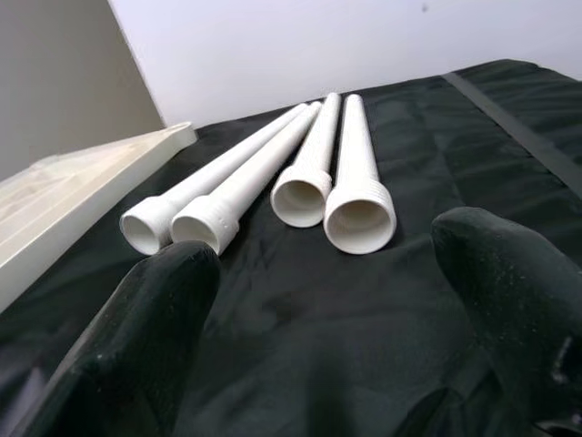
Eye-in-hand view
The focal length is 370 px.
Operator: What distance separates the spot at (497,106) from the camera (cm)? Tell me briefly.
Robot: It's roughly 39.7cm from the lens.
Operator: In this picture, how far from the camera is the spot at (42,361) (cm)? Tell me briefly.
Robot: Roughly 23.6cm.
Operator: depth from camera for the spot at (379,391)
I need it in cm. Tell me briefly.
Robot: 16.2cm or so.
Operator: Give me the depth of the spot at (386,388). I need it in cm. Tell me briefly.
Robot: The camera is 16.2cm from the spot at (386,388).
Operator: What's the distance to the spot at (459,409) from the camera position (cm)? Tell me briefly.
Robot: It's 14.7cm away.
